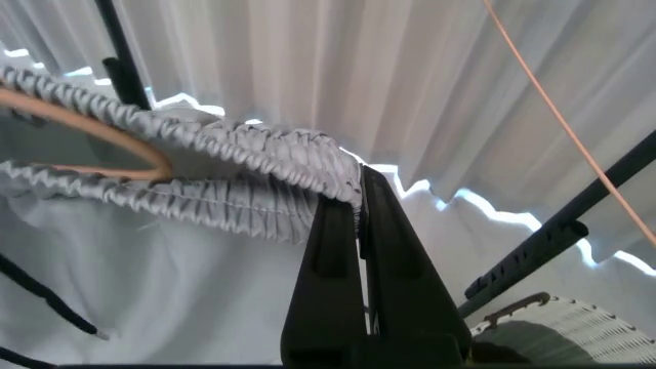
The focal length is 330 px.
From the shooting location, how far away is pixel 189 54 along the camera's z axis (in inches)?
54.12

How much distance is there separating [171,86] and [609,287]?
1.967m

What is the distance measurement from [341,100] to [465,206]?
0.663 m

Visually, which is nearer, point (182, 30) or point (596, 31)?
point (596, 31)

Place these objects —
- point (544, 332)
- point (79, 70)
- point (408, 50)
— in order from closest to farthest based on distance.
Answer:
1. point (544, 332)
2. point (408, 50)
3. point (79, 70)

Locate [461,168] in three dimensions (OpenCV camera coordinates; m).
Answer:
(0.493, -0.055, 1.190)

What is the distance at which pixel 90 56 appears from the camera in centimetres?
148.5

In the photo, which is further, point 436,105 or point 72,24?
point 72,24

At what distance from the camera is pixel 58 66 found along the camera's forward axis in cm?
155.2

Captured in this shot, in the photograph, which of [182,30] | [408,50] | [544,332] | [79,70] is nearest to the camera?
[544,332]

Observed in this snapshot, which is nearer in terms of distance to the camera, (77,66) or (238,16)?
(238,16)

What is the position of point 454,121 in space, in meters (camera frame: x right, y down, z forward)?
(0.431, -0.208, 1.097)

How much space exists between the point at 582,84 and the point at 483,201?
57.4 centimetres

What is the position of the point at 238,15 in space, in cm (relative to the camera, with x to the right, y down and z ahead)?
(-30.4, -59.0, 115.6)

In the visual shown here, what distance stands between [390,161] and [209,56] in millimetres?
850

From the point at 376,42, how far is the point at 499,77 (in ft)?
1.253

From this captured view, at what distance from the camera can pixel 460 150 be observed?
1.149m

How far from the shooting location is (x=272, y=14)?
1.118 m

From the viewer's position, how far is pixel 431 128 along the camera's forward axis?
1.139 metres

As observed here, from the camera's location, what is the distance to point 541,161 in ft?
3.669

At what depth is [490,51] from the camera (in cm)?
92.2

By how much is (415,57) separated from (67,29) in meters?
1.475

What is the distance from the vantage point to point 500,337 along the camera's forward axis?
2.732 ft
